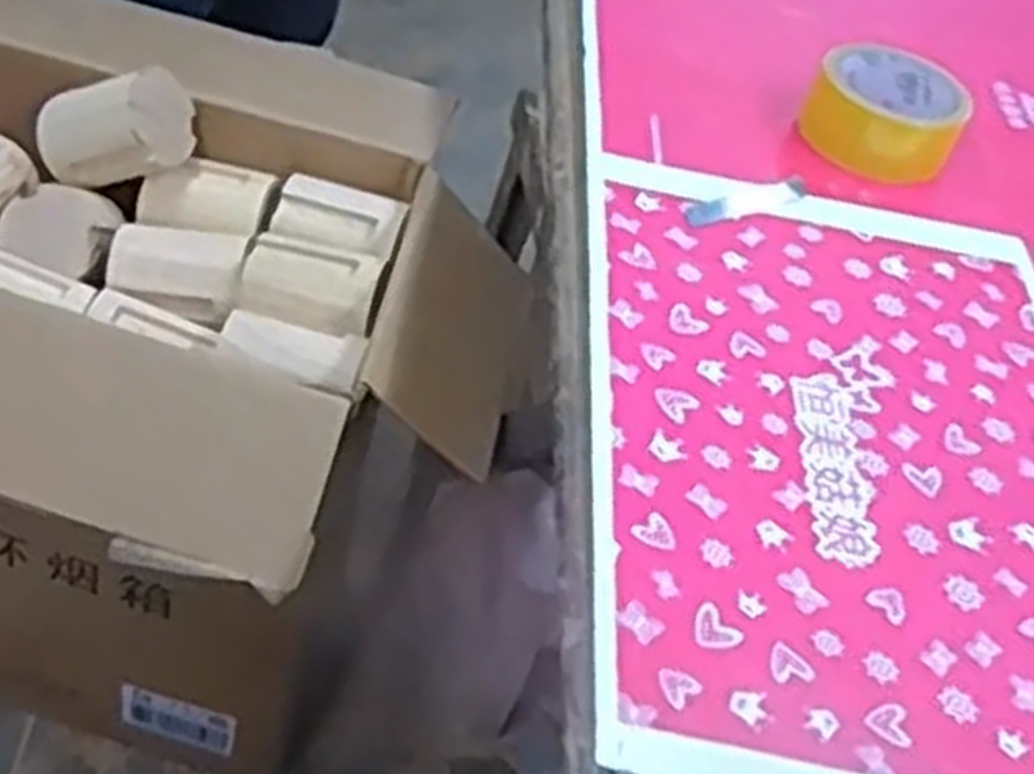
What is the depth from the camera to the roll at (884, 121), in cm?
87.2
